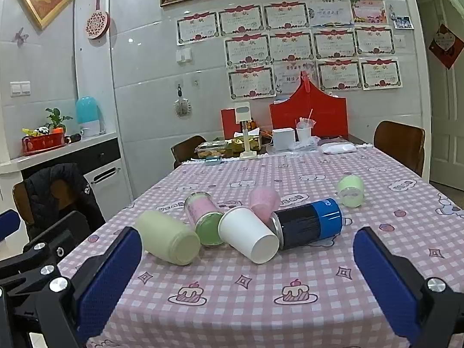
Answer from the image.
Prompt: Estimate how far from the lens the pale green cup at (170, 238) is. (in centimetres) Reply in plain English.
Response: Approximately 38.2cm.

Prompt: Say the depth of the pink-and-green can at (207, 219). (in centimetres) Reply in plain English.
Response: The depth is 44.3cm.

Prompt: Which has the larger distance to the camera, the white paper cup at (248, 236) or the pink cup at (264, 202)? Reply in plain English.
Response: It's the pink cup.

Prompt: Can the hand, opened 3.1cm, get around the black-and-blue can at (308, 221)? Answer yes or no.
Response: no

